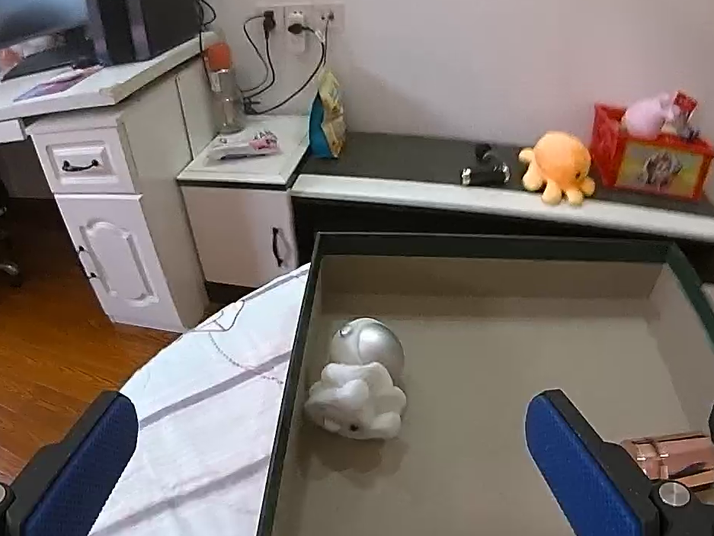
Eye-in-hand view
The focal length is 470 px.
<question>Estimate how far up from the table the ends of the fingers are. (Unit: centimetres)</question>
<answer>13.4 cm</answer>
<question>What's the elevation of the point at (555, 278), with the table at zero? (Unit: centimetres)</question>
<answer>2.2 cm</answer>
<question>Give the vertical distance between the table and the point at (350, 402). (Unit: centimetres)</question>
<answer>4.1 cm</answer>
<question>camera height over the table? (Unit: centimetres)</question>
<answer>24.2 cm</answer>
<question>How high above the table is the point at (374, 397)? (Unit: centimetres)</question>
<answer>3.9 cm</answer>
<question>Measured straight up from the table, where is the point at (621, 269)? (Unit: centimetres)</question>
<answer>3.2 cm</answer>
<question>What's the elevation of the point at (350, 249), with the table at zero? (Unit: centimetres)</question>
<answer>4.3 cm</answer>
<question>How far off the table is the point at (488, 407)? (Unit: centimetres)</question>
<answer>0.0 cm</answer>
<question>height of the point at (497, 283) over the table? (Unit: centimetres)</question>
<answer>1.7 cm</answer>
